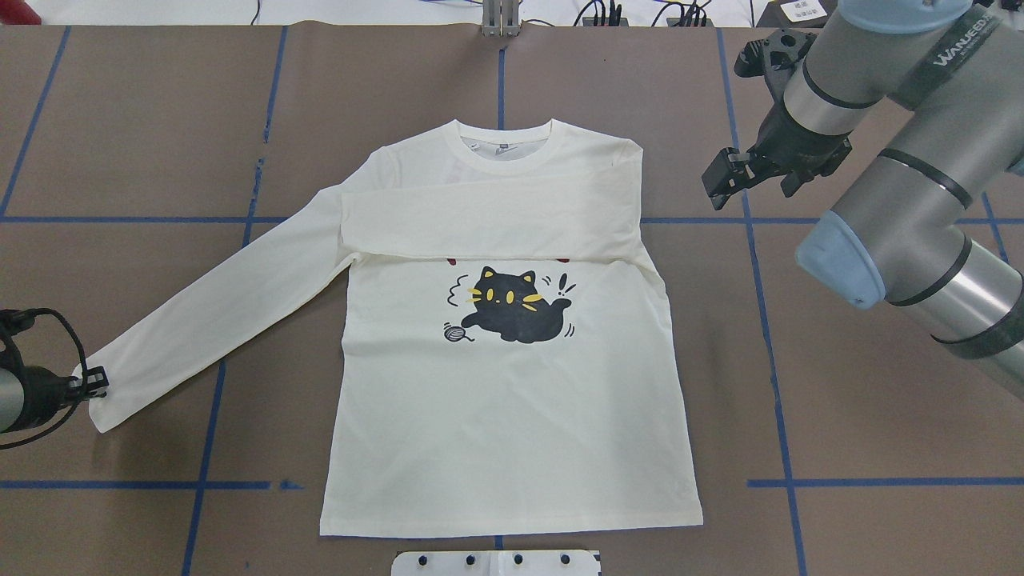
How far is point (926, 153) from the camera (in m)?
0.412
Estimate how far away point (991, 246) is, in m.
0.896
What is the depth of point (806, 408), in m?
0.797
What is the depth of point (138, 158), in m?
0.931
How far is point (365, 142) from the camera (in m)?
0.946
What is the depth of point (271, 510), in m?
0.739
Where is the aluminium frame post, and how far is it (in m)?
(500, 18), 0.994 m
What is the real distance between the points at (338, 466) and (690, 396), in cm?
49.9
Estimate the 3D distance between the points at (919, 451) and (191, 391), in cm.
103.1
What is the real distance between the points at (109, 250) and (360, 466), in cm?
52.8
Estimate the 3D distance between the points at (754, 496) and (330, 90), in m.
0.933
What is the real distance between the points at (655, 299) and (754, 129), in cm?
37.7
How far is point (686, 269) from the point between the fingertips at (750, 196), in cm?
20.0
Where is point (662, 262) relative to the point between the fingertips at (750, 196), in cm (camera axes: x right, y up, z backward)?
-6.0, -7.4, -18.3
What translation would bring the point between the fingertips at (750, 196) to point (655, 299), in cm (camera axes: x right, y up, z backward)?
-7.8, -13.1, -15.8
